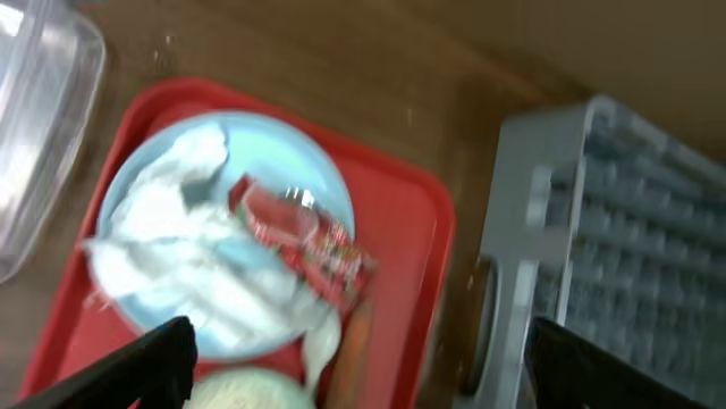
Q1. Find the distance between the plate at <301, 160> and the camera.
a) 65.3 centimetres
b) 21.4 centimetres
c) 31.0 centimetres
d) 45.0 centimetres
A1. c

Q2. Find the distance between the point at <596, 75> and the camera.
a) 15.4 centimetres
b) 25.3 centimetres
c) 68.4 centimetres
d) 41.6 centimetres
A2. d

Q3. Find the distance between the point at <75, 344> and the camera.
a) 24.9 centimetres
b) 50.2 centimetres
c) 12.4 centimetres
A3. a

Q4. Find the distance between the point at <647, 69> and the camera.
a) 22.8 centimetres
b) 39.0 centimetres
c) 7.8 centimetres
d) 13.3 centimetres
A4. b

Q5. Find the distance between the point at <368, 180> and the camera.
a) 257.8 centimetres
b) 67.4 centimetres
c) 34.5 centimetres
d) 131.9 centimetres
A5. c

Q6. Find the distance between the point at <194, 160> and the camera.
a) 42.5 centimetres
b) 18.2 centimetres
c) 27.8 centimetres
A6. c

